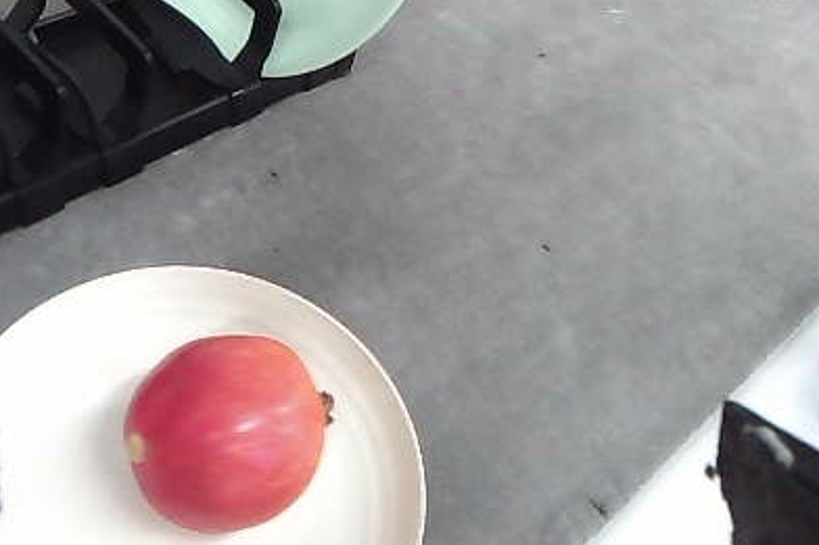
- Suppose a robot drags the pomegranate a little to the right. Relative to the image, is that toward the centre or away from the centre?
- Toward the centre
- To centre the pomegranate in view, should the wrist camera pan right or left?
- Left
